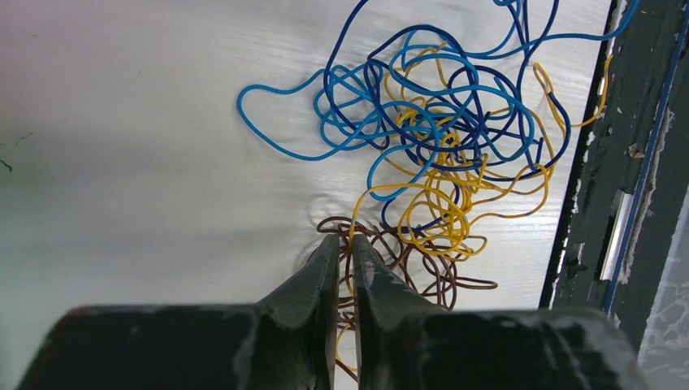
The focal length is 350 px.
Estimate the real-world distance between the spot at pixel x=38, y=233 and the tabletop @ x=123, y=162. In inches, please. Format: JSON Answer: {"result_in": 1.8}
Need to know how much deeper the spot at pixel x=615, y=213 is than the spot at pixel x=38, y=233. In inches, please. Format: JSON Answer: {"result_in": 4.3}
What is the distance between the camera and the spot at pixel x=640, y=136? In inches, please. Format: JSON Answer: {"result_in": 9.8}
Which is farther away in this picture, the spot at pixel x=333, y=196 or the tabletop @ x=123, y=162? Format: JSON Answer: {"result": "spot at pixel x=333, y=196"}
What's the camera's distance to the spot at pixel x=99, y=144? In inches, please. Format: JSON Answer: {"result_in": 5.9}
